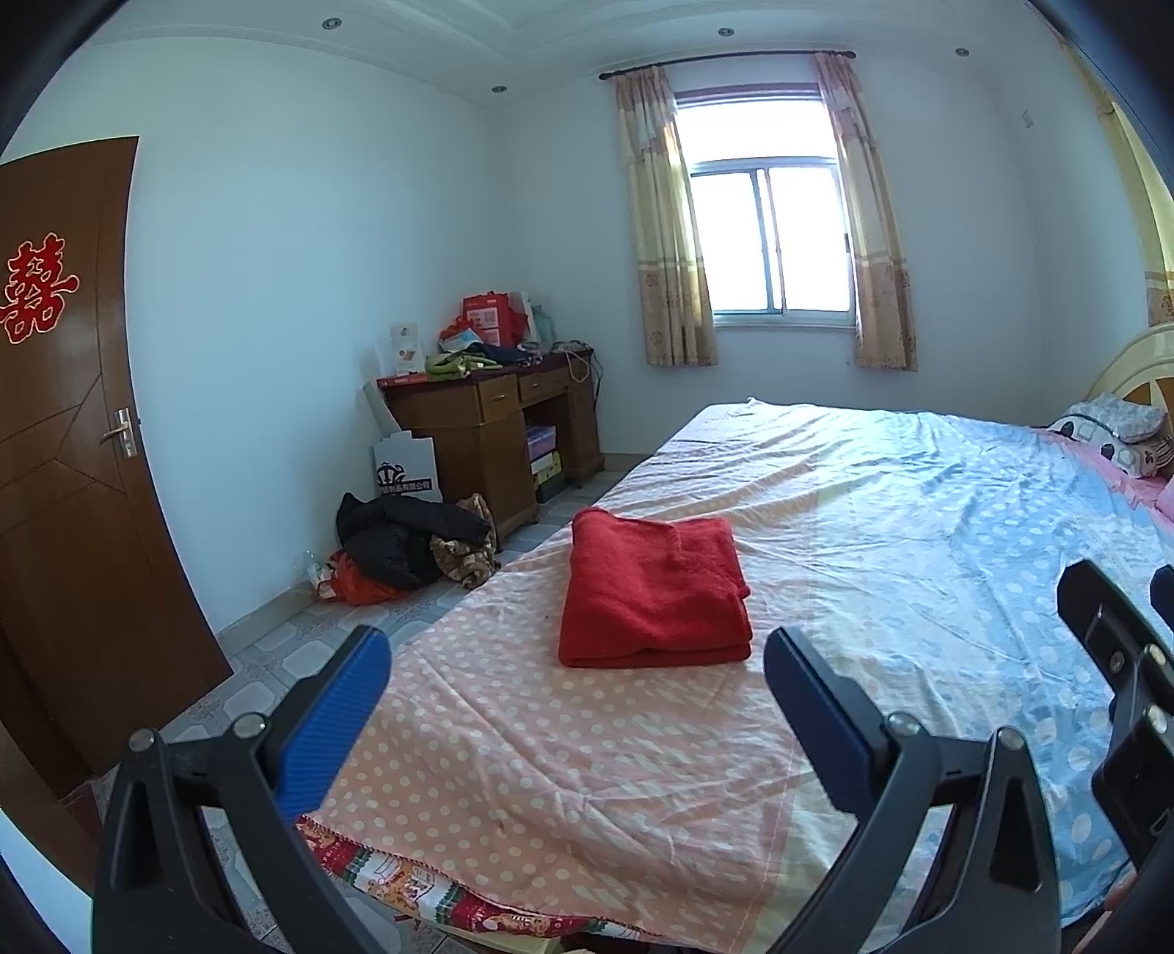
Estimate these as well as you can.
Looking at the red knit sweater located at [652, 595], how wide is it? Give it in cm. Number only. 17.9
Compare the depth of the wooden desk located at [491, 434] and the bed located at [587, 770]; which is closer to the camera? bed
